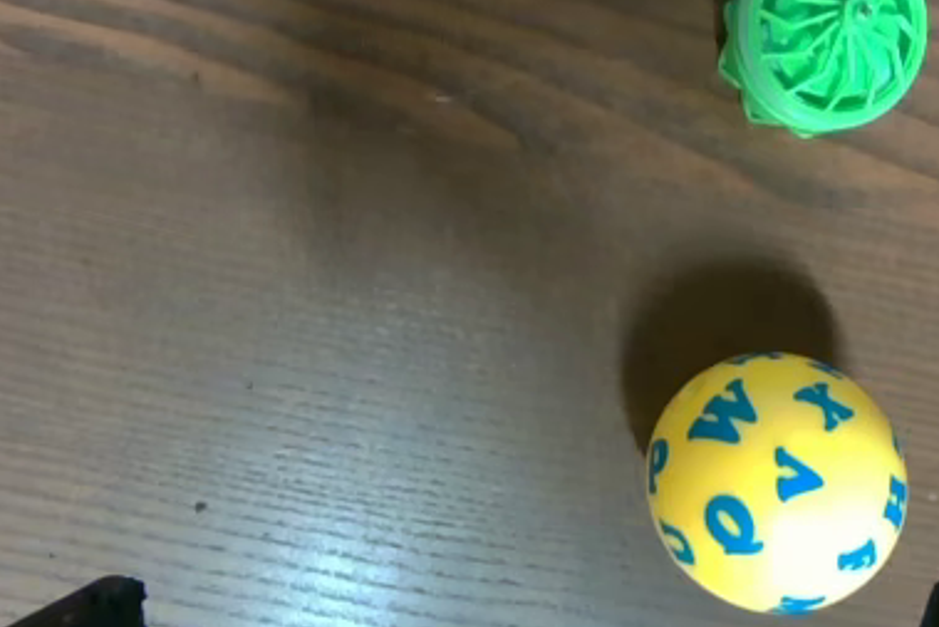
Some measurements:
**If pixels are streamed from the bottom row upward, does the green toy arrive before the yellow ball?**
No

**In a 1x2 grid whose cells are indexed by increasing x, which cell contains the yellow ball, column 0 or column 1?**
Column 1

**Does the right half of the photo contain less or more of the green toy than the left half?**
More

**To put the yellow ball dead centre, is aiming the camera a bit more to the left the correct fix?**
No

